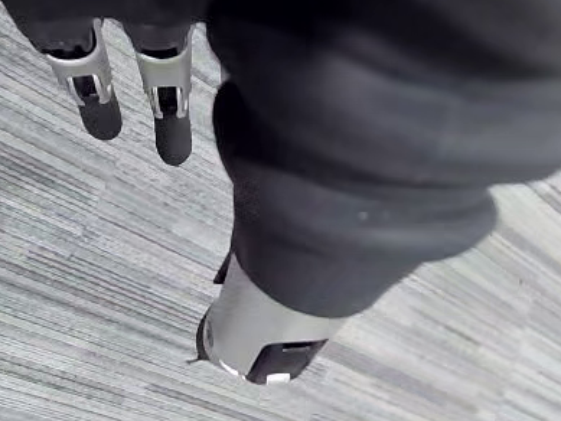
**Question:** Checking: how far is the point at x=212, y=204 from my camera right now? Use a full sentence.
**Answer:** Seen from the camera, the point at x=212, y=204 lies at a depth of 625 mm.

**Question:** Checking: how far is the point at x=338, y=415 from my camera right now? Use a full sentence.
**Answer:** Seen from the camera, the point at x=338, y=415 lies at a depth of 768 mm.

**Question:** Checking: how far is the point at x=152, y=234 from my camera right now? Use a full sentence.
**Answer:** Seen from the camera, the point at x=152, y=234 lies at a depth of 585 mm.

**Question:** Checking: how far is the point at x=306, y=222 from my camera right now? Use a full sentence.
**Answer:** Seen from the camera, the point at x=306, y=222 lies at a depth of 79 mm.

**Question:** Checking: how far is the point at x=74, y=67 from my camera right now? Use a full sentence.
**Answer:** Seen from the camera, the point at x=74, y=67 lies at a depth of 136 mm.

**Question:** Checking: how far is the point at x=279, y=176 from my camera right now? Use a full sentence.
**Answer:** Seen from the camera, the point at x=279, y=176 lies at a depth of 74 mm.

